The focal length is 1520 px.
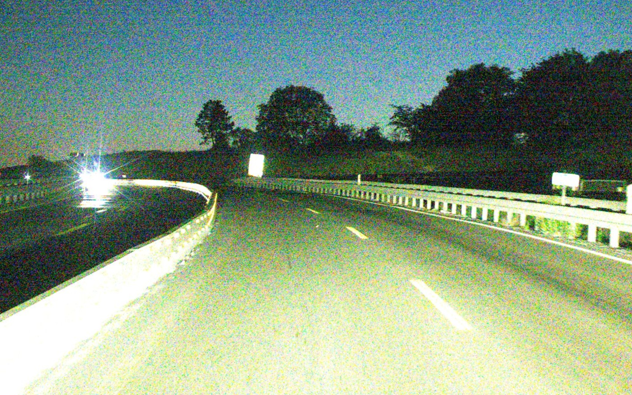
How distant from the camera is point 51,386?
10344mm

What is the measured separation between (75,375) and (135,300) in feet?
15.5

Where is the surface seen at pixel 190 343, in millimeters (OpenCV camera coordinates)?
(-1044, 1210, 12673)

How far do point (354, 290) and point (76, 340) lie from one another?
6.70 m

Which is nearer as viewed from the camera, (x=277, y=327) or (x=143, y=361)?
(x=143, y=361)

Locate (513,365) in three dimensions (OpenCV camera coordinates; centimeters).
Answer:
(150, 127, 1151)

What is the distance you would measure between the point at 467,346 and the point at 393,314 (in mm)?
2485

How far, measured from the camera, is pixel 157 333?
13.5 meters

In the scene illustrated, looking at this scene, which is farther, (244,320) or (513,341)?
(244,320)

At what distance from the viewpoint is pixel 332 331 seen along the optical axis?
1371 cm

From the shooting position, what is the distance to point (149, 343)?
12.7 metres

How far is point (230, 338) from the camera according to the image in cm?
1307

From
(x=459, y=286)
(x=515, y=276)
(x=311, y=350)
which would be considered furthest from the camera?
(x=515, y=276)

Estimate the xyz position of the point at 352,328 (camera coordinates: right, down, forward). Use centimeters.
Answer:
(34, 121, 1413)

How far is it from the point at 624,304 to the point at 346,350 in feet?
16.8

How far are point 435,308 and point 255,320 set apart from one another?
227 cm

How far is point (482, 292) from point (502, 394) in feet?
25.8

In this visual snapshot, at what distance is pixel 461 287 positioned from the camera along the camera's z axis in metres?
18.6

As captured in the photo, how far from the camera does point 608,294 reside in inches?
706

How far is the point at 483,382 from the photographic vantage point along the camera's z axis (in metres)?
10.6

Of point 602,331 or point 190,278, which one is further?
point 190,278

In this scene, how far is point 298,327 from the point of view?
1405cm

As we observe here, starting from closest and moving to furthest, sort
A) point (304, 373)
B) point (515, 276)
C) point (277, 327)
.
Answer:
point (304, 373) < point (277, 327) < point (515, 276)
